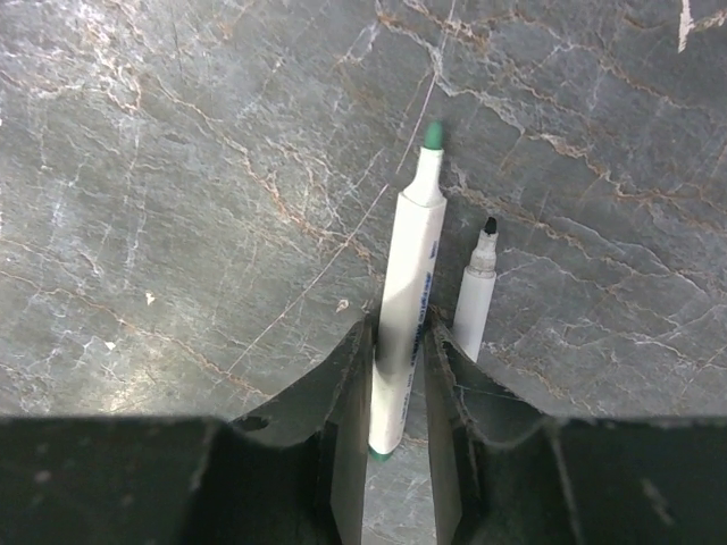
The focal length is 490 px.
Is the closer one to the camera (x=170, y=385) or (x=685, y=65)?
(x=685, y=65)

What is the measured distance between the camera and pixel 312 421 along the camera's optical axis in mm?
76

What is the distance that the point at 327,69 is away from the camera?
118mm

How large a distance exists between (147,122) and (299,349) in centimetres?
7.7

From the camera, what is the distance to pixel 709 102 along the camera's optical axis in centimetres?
11.4

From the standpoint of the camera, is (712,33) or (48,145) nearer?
(712,33)

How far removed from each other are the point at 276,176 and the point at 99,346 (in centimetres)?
8.4

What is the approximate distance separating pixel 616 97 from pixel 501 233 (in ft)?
0.145

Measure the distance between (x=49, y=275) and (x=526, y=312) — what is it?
142 millimetres

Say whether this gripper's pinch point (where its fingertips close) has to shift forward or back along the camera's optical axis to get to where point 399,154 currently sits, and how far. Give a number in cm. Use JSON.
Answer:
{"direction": "back", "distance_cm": 2.3}

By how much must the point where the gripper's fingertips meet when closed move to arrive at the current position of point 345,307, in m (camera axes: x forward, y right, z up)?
(0.000, -0.016, 0.007)

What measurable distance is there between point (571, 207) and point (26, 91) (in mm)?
141

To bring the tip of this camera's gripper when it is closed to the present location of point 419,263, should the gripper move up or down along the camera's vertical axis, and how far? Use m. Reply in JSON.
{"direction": "up", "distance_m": 0.020}

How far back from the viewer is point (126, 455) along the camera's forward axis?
0.034 metres

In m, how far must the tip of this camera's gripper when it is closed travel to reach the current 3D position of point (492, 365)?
0.035

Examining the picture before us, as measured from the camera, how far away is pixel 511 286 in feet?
0.466

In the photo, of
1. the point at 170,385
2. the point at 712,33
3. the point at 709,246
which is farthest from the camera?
the point at 170,385

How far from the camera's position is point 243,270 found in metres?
0.146

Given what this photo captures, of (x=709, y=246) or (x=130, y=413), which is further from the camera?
(x=130, y=413)

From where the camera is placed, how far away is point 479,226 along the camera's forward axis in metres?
0.134

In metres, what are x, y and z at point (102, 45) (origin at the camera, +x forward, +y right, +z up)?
(0.120, -0.061, 0.053)

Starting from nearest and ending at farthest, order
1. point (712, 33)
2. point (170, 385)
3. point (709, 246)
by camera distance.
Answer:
point (712, 33) → point (709, 246) → point (170, 385)

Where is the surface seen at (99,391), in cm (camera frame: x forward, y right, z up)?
(17.1, -8.8, -4.0)

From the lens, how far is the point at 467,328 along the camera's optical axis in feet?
0.471

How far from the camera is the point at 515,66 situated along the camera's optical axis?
0.375 ft

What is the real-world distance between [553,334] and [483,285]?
0.033 m

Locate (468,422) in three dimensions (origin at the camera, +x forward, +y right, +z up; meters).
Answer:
(0.073, 0.016, -0.023)
